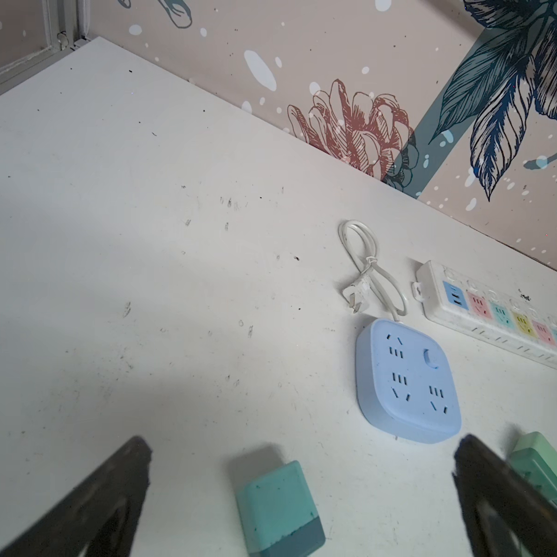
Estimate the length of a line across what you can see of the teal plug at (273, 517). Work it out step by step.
Real size: about 4.4 cm
Opposite edges: (243, 529), (313, 503)
Size in the image = sqrt((313 - 243)^2 + (529 - 503)^2) = 75 px
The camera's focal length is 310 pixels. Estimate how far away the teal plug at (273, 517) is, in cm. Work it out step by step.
Distance from the camera = focal length * real size / size in the image = 310 * 4.4 / 75 = 18.2 cm
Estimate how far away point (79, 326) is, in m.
0.220
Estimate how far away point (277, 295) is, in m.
0.316
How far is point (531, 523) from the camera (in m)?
0.065
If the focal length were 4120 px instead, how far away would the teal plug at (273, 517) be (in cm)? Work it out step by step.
Distance from the camera = focal length * real size / size in the image = 4120 * 4.4 / 75 = 241.7 cm
